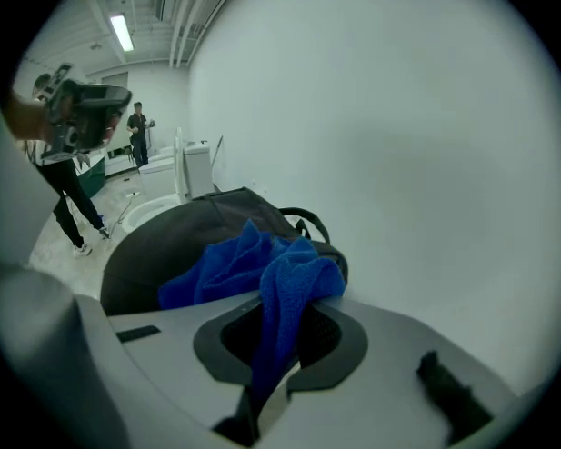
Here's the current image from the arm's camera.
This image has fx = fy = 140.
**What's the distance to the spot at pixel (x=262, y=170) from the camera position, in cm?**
About 80.0 cm.

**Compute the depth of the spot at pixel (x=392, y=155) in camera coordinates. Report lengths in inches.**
About 12.3 in.

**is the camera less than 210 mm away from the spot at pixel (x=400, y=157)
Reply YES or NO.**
NO.

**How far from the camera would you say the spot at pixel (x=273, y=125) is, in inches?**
About 24.9 in.

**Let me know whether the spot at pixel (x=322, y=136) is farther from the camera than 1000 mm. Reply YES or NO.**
NO.

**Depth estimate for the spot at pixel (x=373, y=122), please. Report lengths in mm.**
About 315 mm.

